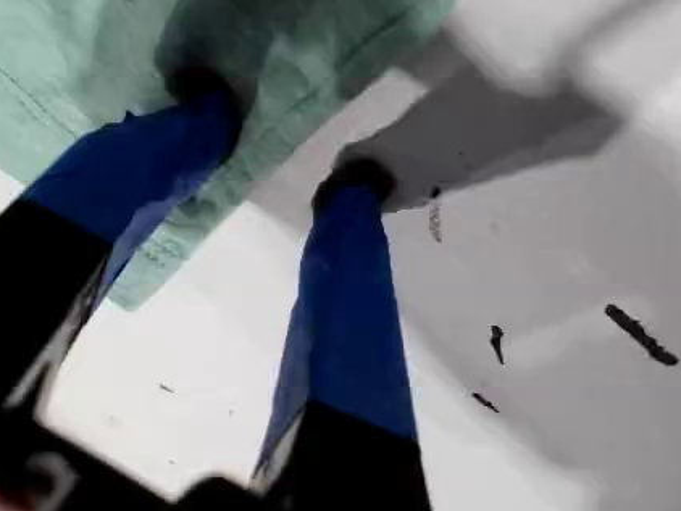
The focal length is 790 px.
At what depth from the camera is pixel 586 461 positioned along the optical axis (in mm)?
167

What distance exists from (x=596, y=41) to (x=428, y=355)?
0.245 feet

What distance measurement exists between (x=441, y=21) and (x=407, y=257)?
0.048m

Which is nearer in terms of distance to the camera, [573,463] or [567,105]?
[567,105]

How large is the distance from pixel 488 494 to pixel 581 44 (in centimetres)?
11.3

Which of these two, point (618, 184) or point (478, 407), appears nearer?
point (618, 184)

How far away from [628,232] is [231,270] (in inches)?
3.07

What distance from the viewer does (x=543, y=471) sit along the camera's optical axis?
174mm

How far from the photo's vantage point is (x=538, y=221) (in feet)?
0.431

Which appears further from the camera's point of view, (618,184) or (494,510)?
(494,510)

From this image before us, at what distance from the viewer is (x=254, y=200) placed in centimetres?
14.8

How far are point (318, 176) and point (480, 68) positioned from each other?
0.034m

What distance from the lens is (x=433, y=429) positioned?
0.579 feet

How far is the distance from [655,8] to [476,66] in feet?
0.081

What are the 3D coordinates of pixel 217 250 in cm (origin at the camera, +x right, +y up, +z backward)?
(-2.5, 0.1, -16.2)

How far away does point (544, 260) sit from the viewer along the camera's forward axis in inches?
5.36

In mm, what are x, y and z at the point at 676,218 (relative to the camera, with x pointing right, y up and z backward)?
(51, 6, -122)

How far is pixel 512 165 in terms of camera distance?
0.126 metres

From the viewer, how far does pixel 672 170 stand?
0.384ft

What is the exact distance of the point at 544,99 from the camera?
0.116 m

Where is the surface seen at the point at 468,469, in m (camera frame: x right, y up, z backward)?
(0.029, -0.048, -0.182)
